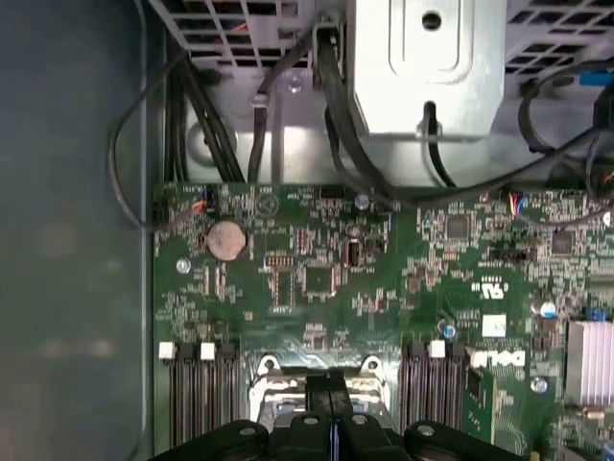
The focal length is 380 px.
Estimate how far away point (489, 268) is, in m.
0.205
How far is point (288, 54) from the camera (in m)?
0.183
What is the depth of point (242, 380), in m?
0.205
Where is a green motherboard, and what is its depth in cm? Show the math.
Pixel: (463, 297)
Endpoints: (154, 317), (580, 324)
Size in pixels = √((580 - 154)² + (324 - 317)²) = 426 px
Actual size ≈ 22.8 cm
Depth = focal length × actual size / size in pixels = 380 × 22.8 / 426 = 20.3 cm
